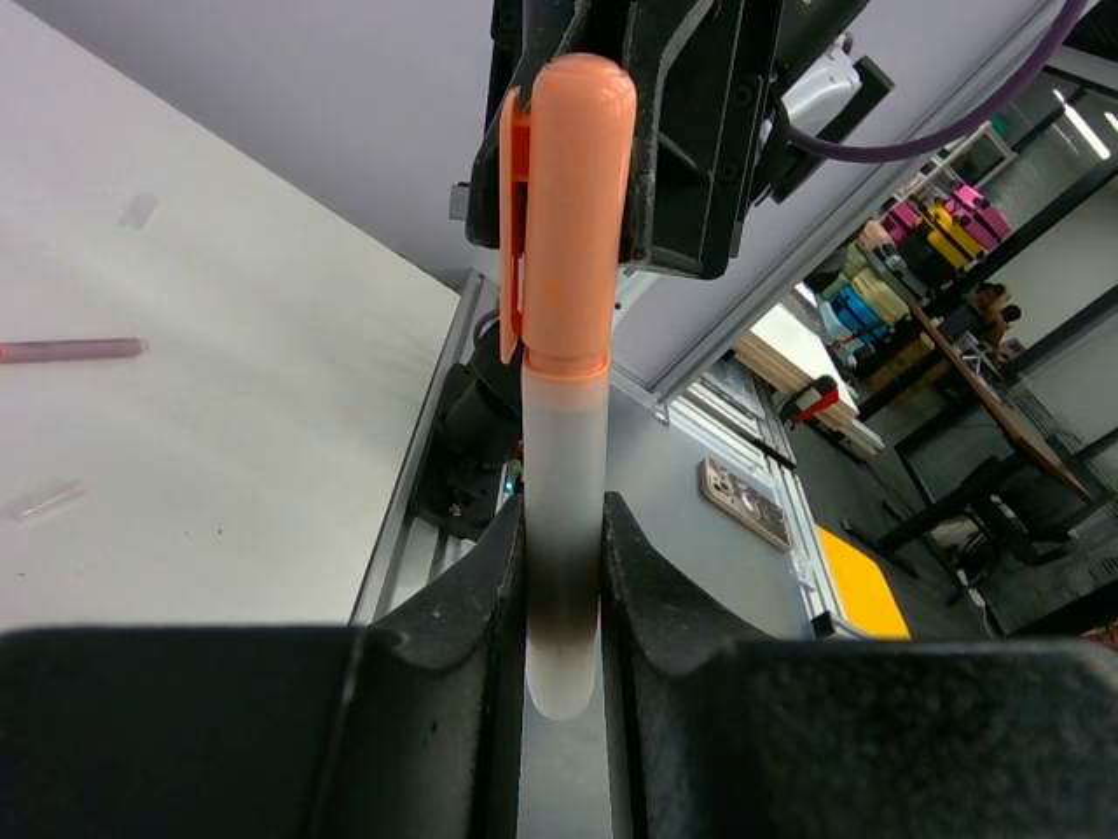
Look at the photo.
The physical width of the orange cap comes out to 0.7 inches.
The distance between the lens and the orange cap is 3.4 inches.
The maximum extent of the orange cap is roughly 1.6 inches.
